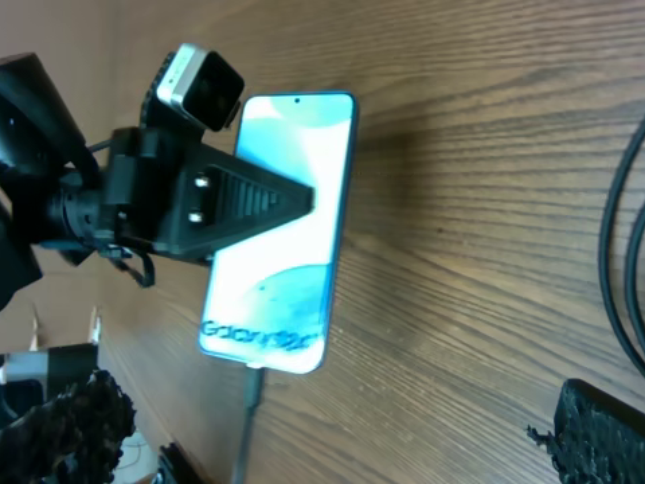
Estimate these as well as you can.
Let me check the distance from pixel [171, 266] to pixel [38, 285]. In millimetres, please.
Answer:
Approximately 368 mm.
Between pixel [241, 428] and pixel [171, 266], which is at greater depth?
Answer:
Pixel [171, 266] is further.
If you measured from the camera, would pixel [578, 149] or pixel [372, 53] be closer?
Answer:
Pixel [578, 149] is closer.
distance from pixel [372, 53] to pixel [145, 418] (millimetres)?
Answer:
Estimated: 669 mm.
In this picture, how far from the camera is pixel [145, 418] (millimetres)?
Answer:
Looks like 725 mm.
